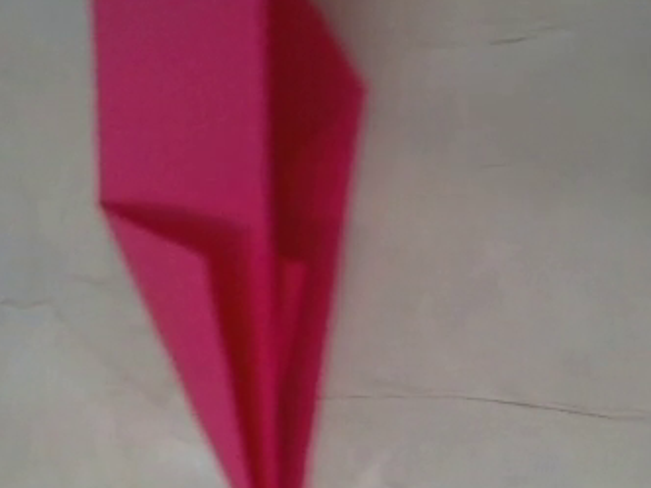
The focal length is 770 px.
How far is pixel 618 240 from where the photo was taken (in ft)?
0.53

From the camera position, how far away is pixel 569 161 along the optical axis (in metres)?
0.17

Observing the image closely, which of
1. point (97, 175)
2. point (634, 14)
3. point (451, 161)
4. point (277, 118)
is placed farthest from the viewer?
point (97, 175)

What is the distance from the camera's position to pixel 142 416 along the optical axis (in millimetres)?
236

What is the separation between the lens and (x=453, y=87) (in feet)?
0.60

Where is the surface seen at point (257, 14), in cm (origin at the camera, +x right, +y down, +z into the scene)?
(-1.5, -4.9, 17.2)

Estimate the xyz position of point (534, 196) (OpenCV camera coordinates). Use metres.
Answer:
(0.045, -0.010, 0.171)

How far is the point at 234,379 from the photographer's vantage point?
0.618 feet

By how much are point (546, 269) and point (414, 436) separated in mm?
51

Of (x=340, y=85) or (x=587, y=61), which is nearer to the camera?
(x=587, y=61)

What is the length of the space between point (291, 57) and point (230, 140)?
0.04 metres

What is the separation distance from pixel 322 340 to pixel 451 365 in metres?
0.04

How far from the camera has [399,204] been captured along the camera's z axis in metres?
0.19

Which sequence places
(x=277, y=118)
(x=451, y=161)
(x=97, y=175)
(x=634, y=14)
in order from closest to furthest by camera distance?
1. (x=634, y=14)
2. (x=451, y=161)
3. (x=277, y=118)
4. (x=97, y=175)

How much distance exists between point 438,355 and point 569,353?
31 millimetres

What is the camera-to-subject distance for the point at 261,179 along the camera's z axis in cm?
17.6

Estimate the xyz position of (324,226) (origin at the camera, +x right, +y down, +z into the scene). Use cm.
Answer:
(0.0, -0.4, 19.9)

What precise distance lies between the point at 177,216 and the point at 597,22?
0.11 metres

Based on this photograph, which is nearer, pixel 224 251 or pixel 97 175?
pixel 224 251

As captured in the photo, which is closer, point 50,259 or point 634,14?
point 634,14

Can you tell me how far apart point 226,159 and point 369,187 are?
3.6 cm

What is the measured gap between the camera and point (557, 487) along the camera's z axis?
16.6 centimetres

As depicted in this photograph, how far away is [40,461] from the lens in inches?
10.38
